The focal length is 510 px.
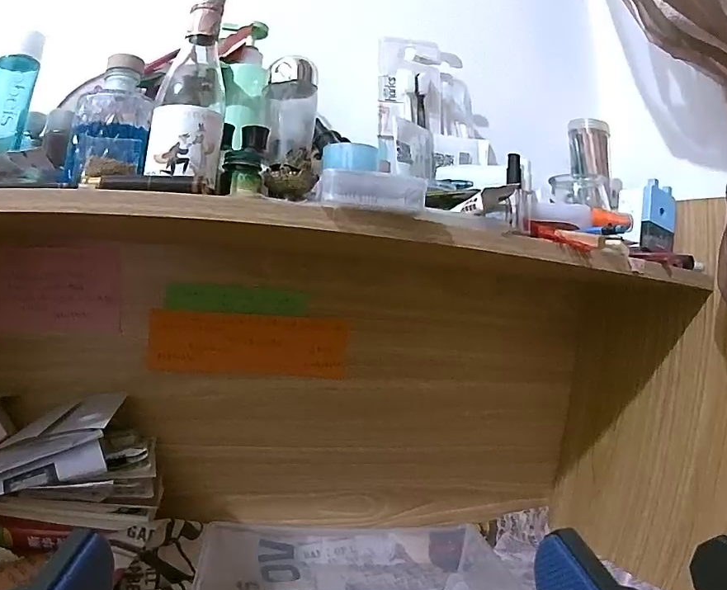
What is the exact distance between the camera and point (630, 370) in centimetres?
53.4

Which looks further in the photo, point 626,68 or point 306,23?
point 626,68

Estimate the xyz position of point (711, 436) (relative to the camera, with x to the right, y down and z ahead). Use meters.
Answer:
(0.355, 0.123, 0.409)

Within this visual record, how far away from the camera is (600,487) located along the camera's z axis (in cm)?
54.7

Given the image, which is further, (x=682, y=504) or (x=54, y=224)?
(x=682, y=504)

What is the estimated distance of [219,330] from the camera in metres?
0.499

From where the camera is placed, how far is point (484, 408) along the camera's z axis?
1.963 ft

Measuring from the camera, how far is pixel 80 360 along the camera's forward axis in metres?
0.451

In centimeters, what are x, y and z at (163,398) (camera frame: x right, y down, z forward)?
(-20.4, 10.1, 48.1)

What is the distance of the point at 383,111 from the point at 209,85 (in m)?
0.221

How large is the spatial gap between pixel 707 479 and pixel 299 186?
0.471 meters

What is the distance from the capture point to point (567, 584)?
8.5 centimetres

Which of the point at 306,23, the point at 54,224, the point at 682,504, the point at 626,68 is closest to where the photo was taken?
the point at 54,224

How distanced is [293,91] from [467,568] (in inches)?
18.33

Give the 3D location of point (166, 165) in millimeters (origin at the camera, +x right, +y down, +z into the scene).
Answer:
(-125, -88, 305)

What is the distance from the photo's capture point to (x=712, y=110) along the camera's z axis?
1.546ft

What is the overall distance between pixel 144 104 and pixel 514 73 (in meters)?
0.493

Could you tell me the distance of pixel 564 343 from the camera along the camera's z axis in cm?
63.3

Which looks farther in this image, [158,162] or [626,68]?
[626,68]

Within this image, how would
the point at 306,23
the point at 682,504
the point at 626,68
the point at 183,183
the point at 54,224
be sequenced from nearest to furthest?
the point at 183,183, the point at 54,224, the point at 682,504, the point at 306,23, the point at 626,68

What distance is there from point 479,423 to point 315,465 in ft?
0.686

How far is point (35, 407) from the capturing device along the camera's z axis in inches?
17.07

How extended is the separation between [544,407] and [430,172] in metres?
0.339
